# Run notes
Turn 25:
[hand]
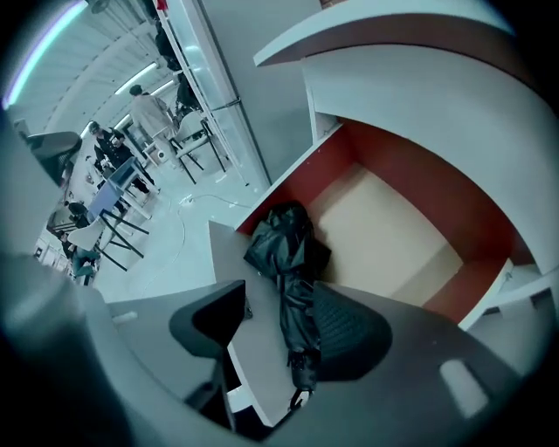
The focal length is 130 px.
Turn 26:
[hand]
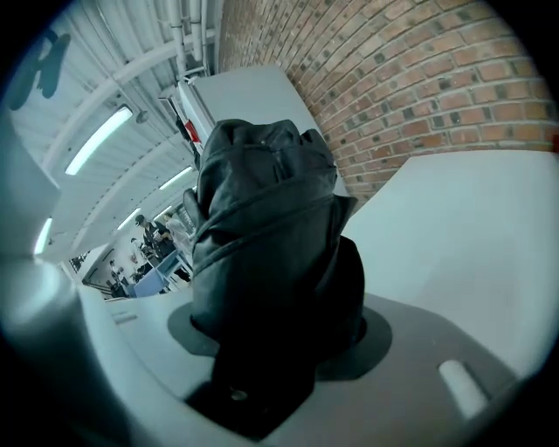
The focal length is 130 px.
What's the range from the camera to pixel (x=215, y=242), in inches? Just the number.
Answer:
2.9
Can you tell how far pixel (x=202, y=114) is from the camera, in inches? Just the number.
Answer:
16.0
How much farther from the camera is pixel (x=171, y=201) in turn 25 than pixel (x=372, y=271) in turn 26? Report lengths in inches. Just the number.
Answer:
54.4
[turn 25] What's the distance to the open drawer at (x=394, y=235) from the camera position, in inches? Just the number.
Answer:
6.9
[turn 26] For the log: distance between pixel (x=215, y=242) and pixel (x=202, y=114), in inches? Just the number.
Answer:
24.2
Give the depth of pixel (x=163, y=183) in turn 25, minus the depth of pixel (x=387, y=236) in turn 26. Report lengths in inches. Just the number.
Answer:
75.3
